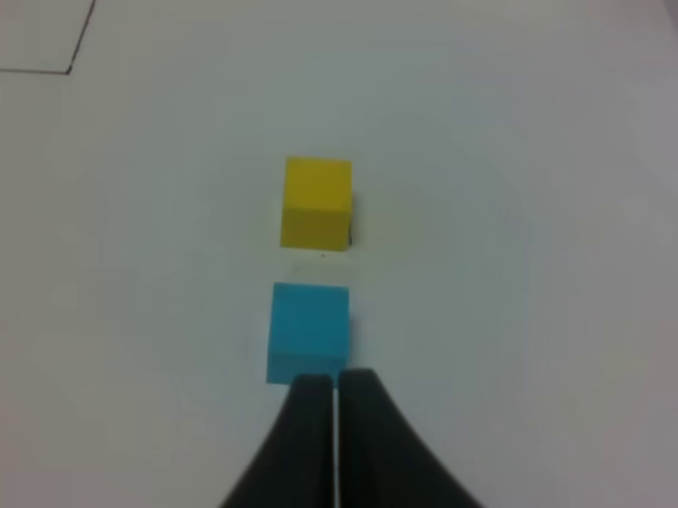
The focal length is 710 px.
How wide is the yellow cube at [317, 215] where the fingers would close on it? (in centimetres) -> approx. 3.8 cm
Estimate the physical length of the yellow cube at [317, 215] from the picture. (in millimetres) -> approx. 53 mm
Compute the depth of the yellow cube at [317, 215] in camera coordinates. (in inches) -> approx. 16.0 in
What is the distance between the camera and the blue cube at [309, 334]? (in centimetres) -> approx. 35.5 cm
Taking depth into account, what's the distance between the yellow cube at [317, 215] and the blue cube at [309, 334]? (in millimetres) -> approx. 79 mm
